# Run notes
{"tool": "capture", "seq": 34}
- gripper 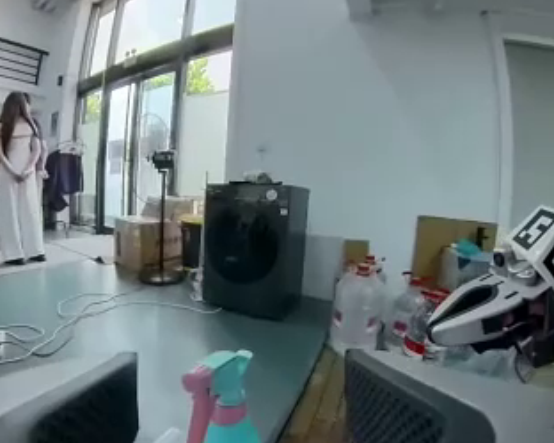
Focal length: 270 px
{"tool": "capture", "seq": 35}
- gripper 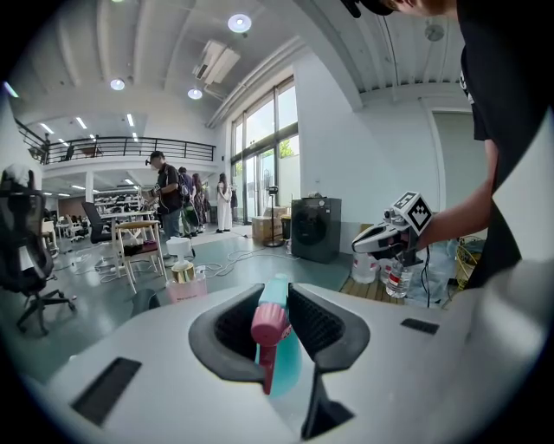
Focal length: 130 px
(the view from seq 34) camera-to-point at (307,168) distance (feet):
7.8
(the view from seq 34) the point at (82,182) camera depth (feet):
12.5
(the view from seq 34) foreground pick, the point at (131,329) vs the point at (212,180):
point at (131,329)
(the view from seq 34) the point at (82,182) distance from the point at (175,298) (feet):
10.9
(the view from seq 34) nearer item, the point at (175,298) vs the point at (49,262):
point at (175,298)
